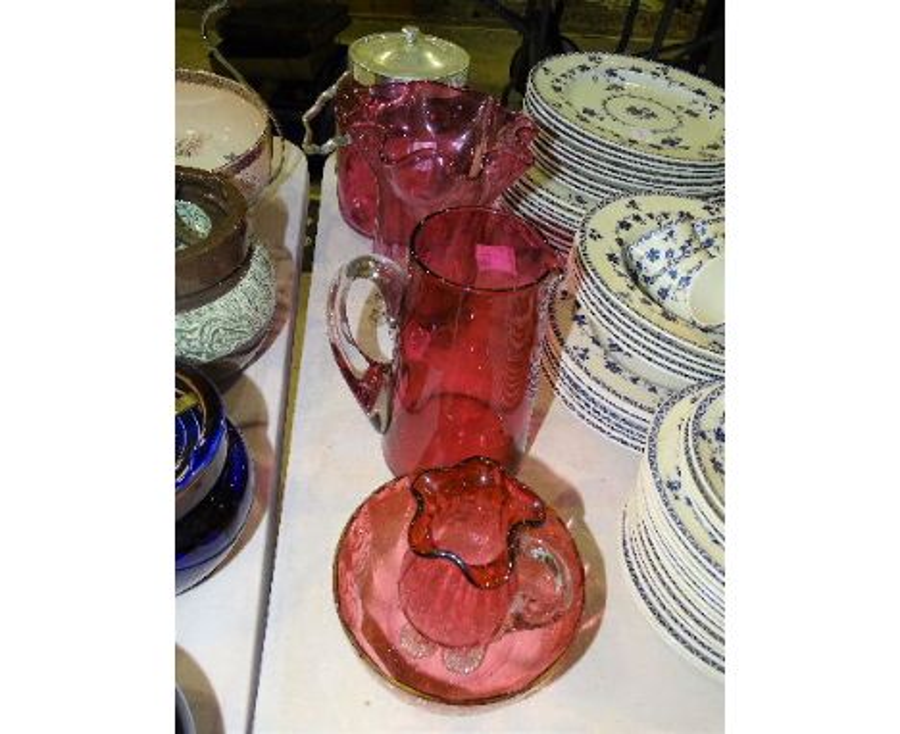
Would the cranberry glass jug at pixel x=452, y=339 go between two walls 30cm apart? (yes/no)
Yes.
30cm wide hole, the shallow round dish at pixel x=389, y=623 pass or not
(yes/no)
Yes.
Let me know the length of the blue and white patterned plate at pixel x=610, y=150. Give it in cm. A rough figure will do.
Roughly 21cm.
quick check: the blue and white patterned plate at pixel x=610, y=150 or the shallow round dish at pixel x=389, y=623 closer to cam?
The shallow round dish.
